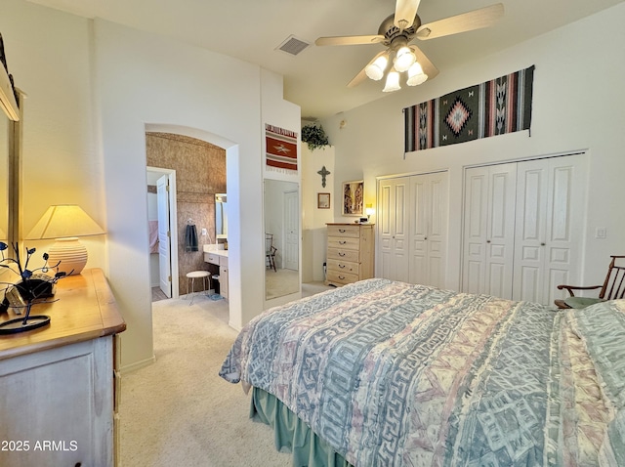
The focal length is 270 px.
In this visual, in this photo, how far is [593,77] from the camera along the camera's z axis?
8.77 feet

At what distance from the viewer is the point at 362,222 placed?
4754 millimetres

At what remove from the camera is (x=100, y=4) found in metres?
2.18

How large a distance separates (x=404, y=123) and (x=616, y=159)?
239cm

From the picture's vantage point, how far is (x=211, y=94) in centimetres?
288

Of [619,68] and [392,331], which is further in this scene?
[619,68]

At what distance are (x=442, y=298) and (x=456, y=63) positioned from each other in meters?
3.12

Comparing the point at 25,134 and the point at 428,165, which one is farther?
the point at 428,165

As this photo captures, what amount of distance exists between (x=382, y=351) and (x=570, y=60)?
12.0 ft

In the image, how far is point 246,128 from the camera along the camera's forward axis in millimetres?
3162

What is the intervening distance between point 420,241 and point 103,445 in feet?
13.0

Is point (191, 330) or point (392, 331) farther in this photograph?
point (191, 330)

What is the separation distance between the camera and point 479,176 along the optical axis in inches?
138

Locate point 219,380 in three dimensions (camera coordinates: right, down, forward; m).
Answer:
(-0.78, 1.23, 2.27)

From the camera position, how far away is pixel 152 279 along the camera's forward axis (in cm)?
520

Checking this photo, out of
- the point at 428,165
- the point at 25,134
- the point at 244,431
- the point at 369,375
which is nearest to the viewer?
the point at 369,375

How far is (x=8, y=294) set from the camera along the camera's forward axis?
1.20 metres

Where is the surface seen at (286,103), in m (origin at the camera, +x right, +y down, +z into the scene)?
(-0.34, -1.74, 3.60)

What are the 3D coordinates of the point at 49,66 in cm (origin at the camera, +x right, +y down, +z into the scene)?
(-208, -131, 213)

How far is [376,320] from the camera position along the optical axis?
1571 millimetres

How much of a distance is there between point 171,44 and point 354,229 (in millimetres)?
3333

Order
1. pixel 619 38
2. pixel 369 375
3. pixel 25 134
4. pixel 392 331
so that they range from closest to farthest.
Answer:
pixel 369 375 → pixel 392 331 → pixel 25 134 → pixel 619 38

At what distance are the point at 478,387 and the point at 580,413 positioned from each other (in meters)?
0.27
